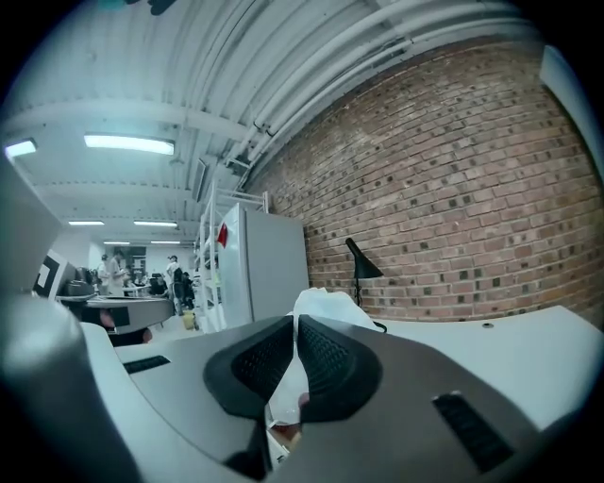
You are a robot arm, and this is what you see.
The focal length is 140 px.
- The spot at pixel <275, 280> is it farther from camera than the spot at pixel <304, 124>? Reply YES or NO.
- NO
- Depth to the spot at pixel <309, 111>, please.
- 43.2 inches
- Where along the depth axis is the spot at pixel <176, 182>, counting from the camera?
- 79.6 inches
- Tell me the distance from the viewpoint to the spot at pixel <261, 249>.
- 33.5 inches
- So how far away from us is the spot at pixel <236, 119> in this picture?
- 50.7 inches
